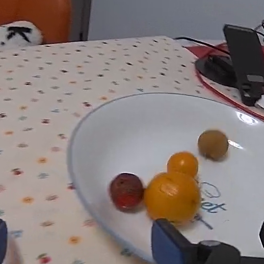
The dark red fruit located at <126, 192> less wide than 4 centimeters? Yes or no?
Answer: yes
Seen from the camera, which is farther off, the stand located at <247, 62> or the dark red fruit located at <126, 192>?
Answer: Looks like the stand.
